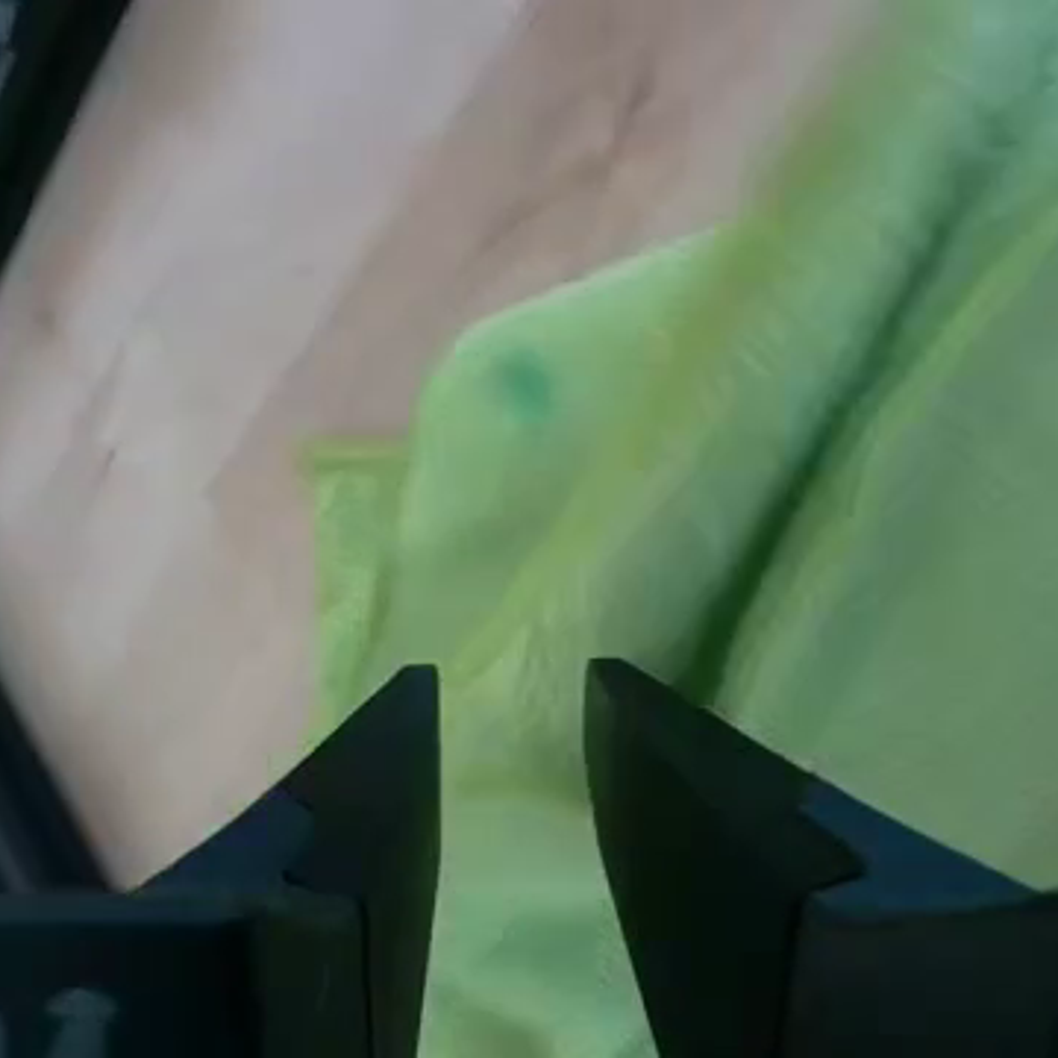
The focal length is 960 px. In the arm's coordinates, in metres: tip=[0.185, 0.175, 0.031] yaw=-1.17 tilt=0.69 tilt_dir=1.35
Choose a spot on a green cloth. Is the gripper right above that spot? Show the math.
Green cloth: pixel (889, 465)
Spot straight below the gripper: (651, 669)
Offset right in the image ≈ 0.035 m
Offset up in the image ≈ 0.030 m
Image right, in the arm's axes = (cos(yaw), sin(yaw)) = (cos(-1.17), sin(-1.17)) = (0.390, -0.921)
Image up, in the arm's axes = (-sin(yaw), cos(yaw)) = (0.921, 0.390)
Move = offset right × image right + offset up × image up = 0.035 × (0.390, -0.921) + 0.030 × (0.921, 0.390) = (0.041, -0.021) m
Target = tip + move = (0.185, 0.175) + (0.041, -0.021) = (0.226, 0.154) m
Length of the move = √(0.041² + (-0.021)²) = 0.046 m
Lined up (within 0.02 m)? 0.046 ≥ 0.02, so no
